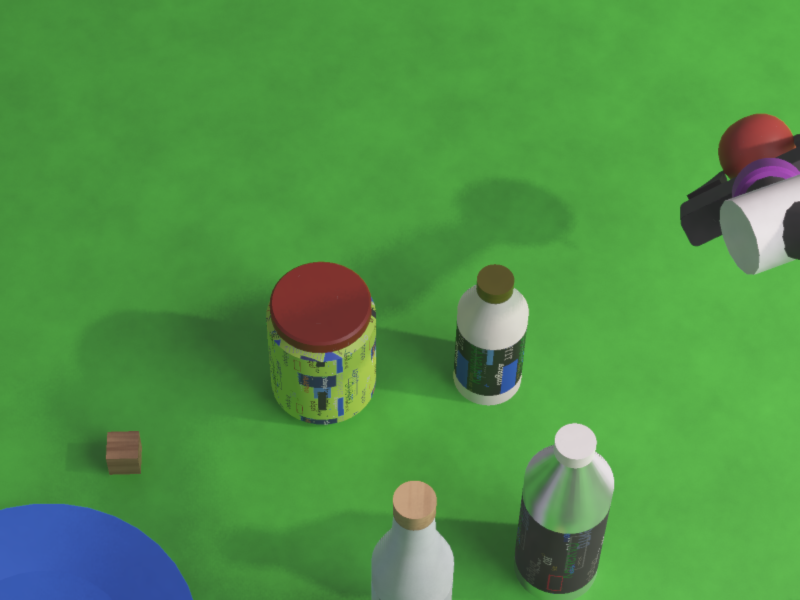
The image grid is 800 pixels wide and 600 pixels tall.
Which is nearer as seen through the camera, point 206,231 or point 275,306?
point 275,306

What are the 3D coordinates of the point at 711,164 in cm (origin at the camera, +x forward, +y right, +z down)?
(184.6, 28.7, -12.5)

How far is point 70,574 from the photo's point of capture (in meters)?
1.598

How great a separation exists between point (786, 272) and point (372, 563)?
1.743 feet

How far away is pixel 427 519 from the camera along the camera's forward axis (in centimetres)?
138.0

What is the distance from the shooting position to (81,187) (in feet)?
5.982

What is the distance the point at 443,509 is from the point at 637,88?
1.608 ft

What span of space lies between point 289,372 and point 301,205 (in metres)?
0.238

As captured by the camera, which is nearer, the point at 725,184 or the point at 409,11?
the point at 725,184

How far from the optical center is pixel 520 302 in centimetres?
161.9

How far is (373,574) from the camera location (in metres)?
1.454

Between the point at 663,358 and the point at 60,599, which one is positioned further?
the point at 663,358

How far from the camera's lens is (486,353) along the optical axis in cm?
163.1

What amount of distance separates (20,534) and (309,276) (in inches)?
12.23

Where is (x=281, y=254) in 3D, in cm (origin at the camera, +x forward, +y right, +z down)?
(178.3, -10.5, -4.0)

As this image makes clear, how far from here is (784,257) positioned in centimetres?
136.1

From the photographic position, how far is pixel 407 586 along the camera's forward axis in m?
1.434

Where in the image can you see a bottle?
(412, 550)
